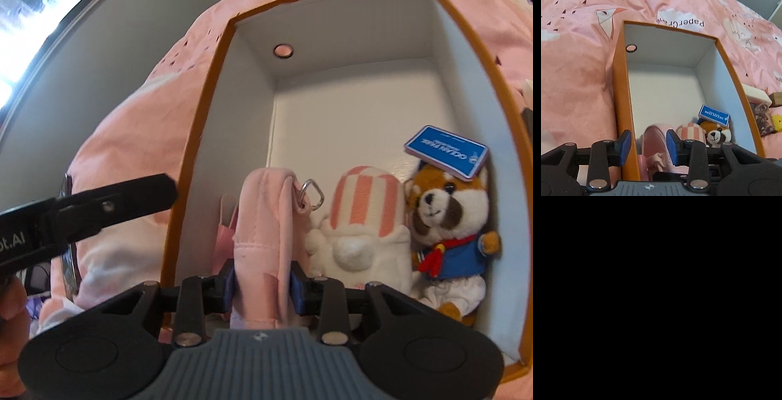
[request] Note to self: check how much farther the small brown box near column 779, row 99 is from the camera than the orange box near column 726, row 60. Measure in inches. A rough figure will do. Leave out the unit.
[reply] 5
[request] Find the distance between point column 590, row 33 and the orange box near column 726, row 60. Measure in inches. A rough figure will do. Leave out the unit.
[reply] 11
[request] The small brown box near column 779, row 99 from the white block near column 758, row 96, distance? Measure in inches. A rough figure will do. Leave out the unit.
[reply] 4
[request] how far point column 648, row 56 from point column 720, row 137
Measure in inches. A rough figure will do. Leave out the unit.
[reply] 9
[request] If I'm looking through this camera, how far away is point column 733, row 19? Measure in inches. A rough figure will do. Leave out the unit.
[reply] 27
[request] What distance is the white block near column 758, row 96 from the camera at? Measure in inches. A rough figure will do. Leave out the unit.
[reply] 18
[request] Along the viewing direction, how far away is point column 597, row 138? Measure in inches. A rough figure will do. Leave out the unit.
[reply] 9
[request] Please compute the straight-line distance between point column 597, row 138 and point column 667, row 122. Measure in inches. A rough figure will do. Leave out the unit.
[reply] 6
